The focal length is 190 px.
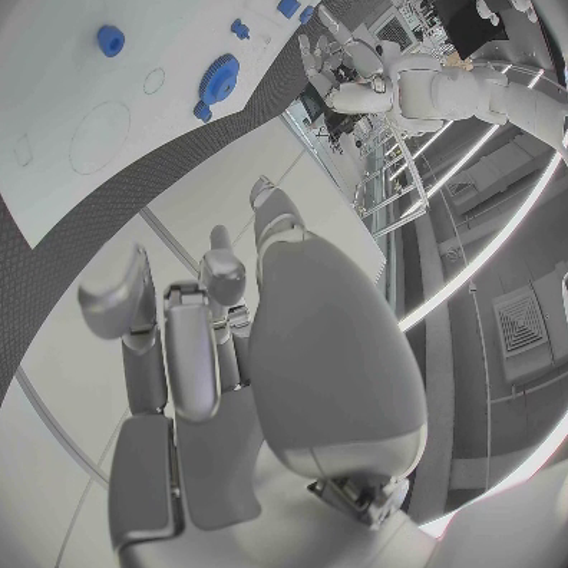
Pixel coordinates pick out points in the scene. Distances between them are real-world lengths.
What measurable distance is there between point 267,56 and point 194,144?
7.59 inches

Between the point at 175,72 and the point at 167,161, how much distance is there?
0.557 ft

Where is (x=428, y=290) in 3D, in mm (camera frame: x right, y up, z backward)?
(2085, -102, -2377)

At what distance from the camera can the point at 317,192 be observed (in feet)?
4.24

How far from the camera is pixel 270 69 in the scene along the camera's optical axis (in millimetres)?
300

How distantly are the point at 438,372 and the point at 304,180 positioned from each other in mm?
2285

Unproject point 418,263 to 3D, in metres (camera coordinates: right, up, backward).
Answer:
(2.172, 0.240, -2.715)

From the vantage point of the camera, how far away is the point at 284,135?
120.2 centimetres

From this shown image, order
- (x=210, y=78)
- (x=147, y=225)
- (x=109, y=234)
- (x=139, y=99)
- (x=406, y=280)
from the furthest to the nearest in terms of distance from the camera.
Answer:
(x=406, y=280) → (x=147, y=225) → (x=109, y=234) → (x=210, y=78) → (x=139, y=99)

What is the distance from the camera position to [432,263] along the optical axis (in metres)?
2.49

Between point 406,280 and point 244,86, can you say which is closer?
point 244,86

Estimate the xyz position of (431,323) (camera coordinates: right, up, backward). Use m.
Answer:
(2.002, -0.454, -2.208)

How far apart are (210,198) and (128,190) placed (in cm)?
81.8

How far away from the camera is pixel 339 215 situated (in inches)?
53.36

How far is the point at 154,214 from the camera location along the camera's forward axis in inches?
30.60

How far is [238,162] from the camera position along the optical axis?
1.07 meters

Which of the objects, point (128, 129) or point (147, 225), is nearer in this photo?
point (128, 129)

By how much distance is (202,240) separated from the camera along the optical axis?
942 millimetres

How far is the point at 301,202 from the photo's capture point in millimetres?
1260

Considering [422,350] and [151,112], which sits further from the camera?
[422,350]

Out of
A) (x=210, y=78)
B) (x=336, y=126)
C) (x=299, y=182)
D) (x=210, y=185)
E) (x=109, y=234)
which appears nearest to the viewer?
(x=210, y=78)

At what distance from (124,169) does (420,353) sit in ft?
9.62

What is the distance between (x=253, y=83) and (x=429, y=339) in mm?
2850
